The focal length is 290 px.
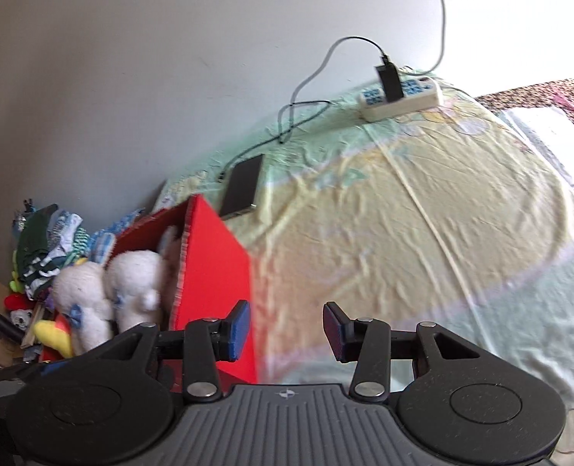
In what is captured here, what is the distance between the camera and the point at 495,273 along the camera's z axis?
0.767 feet

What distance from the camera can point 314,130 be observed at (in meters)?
0.569

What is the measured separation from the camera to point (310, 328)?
0.957ft

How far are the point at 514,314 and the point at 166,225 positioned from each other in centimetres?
40.0

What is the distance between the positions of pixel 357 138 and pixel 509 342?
407 millimetres

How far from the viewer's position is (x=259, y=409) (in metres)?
0.050

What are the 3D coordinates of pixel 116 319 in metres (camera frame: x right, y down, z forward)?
(-0.174, 0.087, 0.245)

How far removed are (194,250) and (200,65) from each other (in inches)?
20.22

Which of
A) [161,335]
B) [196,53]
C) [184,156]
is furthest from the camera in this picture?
[184,156]

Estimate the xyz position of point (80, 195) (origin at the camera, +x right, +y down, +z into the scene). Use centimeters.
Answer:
(-69.5, -12.8, 77.4)

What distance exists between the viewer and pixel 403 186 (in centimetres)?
36.8

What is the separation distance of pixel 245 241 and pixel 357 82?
19.00 inches

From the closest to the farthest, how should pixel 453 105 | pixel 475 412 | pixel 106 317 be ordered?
pixel 475 412
pixel 106 317
pixel 453 105

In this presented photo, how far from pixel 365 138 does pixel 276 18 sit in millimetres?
343

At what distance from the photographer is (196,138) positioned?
2.285 ft

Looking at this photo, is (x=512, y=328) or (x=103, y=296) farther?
(x=103, y=296)

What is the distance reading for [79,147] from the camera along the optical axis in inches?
25.78

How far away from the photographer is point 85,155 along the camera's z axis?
67.8 cm

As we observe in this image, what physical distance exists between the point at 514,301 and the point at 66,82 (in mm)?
981

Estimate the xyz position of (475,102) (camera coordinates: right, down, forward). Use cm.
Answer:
(35.9, -25.1, 41.8)

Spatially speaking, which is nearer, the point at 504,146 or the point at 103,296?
the point at 103,296

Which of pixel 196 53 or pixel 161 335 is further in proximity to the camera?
pixel 196 53

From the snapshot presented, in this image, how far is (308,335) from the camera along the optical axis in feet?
0.941
